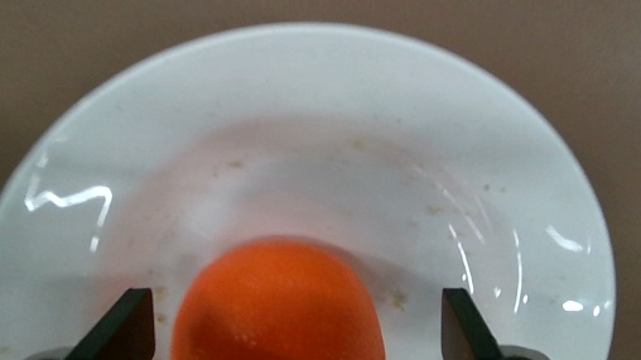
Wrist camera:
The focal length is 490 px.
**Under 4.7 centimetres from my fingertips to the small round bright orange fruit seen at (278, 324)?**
Yes

